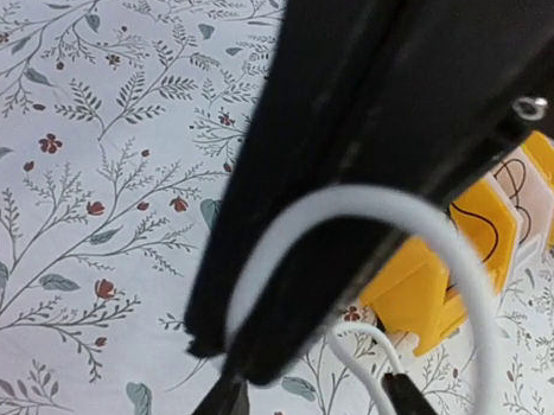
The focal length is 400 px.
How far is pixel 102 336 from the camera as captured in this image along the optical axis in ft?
0.646

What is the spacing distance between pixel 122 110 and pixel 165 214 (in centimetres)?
9.5

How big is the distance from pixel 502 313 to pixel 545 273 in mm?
128

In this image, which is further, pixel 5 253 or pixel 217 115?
pixel 217 115

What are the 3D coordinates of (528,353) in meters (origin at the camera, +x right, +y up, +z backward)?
(0.233, -0.142, -0.313)

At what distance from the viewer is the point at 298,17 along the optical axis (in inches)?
1.60

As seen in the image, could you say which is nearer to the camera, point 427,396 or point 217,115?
point 427,396

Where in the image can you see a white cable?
(473,299)

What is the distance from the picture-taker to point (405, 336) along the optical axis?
27.5 cm

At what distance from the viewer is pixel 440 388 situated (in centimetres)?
25.9

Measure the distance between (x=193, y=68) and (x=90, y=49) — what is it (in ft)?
0.315

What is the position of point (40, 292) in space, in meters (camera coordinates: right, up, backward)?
(-0.130, -0.047, -0.194)

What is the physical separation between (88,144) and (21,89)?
0.252 feet

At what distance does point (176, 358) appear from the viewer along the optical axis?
8.13 inches

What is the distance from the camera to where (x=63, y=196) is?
23.0 centimetres

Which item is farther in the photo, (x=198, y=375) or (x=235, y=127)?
(x=235, y=127)

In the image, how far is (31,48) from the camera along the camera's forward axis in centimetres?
28.1

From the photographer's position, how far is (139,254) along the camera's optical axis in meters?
0.232
